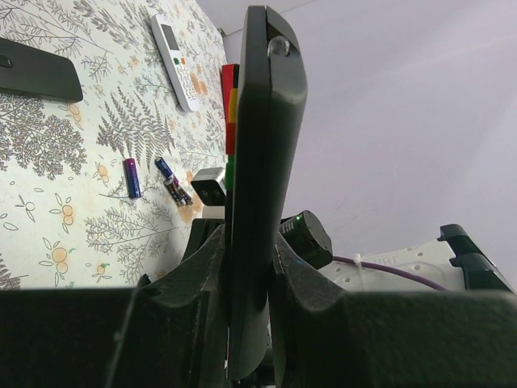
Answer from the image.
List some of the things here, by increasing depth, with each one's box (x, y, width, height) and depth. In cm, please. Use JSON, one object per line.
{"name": "black plastic case", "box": [0, 38, 83, 65], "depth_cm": 22.9}
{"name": "small battery", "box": [123, 158, 18, 40], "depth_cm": 33.3}
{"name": "small battery", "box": [155, 157, 18, 22], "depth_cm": 39.3}
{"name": "small battery", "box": [164, 177, 21, 28], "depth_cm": 40.2}
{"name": "white remote control", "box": [151, 15, 49, 97], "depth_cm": 47.4}

